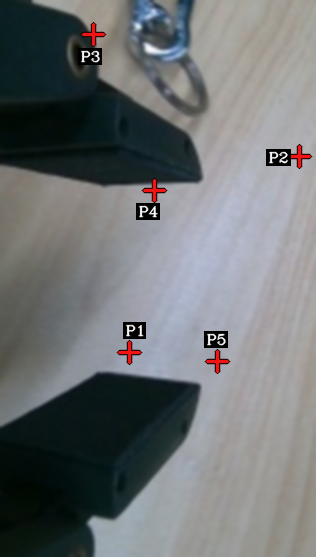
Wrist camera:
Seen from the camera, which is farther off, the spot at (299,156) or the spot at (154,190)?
spot at (299,156)

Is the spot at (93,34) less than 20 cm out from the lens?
yes

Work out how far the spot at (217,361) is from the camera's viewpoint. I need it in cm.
14.8

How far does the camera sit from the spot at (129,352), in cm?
13.7

